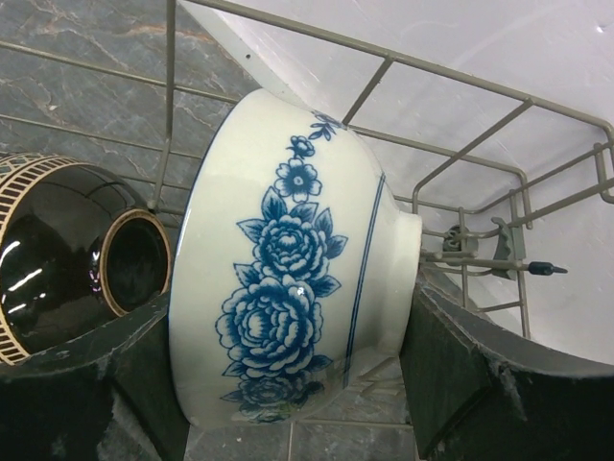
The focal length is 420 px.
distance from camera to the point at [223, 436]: 0.280 meters
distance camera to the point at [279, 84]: 0.402 meters
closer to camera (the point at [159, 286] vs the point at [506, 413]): The point at [506, 413]
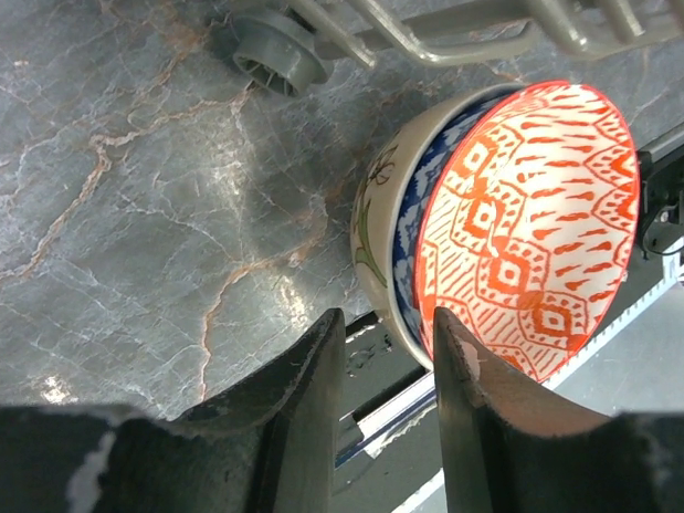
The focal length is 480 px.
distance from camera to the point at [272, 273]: 0.206 meters
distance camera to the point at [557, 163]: 0.193 meters
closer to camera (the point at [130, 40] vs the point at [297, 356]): The point at [297, 356]
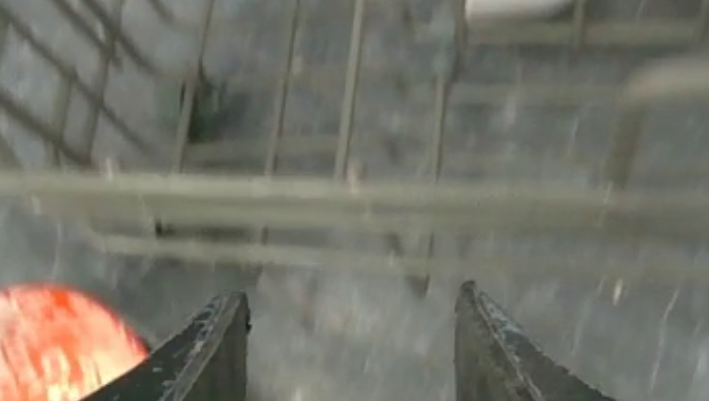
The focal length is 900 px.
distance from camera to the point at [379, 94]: 0.388 meters
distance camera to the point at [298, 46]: 0.406 meters
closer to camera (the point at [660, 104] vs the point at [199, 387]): The point at [199, 387]
